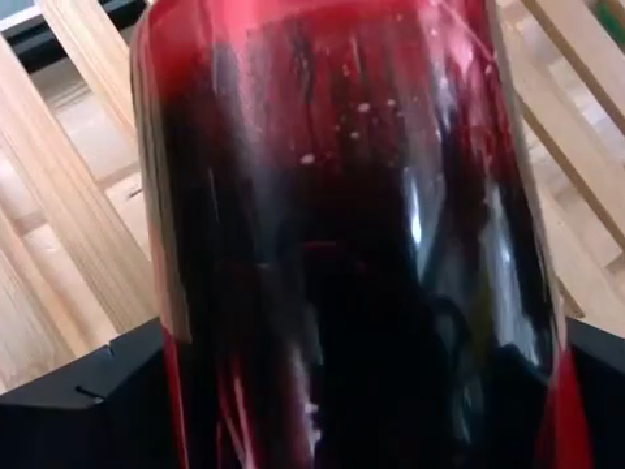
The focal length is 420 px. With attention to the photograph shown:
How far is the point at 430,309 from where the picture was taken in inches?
2.52

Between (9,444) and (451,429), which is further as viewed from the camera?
(451,429)

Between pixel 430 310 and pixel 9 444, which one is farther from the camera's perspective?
pixel 430 310

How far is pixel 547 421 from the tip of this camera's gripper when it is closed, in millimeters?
52

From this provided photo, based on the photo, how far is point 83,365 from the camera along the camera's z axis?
0.219ft

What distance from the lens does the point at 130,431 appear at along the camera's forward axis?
65 mm

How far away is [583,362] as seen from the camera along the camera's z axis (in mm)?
70

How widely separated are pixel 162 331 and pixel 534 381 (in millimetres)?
64

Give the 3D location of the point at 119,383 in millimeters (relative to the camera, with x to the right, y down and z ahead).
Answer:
(-29, 22, 62)

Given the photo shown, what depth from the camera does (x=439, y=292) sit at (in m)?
0.07

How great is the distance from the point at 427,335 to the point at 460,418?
1.4cm

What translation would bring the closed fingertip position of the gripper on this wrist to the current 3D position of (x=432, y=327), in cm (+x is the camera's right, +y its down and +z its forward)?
(0.7, -0.6, -4.5)

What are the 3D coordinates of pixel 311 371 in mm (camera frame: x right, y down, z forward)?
(0, 20, 63)

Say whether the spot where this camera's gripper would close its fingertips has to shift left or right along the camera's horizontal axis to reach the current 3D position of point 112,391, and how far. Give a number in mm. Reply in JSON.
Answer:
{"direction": "left", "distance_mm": 40}

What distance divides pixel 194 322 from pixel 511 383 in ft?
0.17

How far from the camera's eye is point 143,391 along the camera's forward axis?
0.223ft

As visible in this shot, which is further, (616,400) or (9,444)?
(616,400)

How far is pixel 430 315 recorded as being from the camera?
0.06 m

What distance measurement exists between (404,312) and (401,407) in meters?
0.01

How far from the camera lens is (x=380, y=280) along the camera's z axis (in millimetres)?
64

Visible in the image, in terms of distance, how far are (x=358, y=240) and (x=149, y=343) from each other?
0.139 feet

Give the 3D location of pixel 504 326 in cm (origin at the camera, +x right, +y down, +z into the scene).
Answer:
(3.1, 1.5, 6.7)

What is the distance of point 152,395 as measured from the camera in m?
0.07
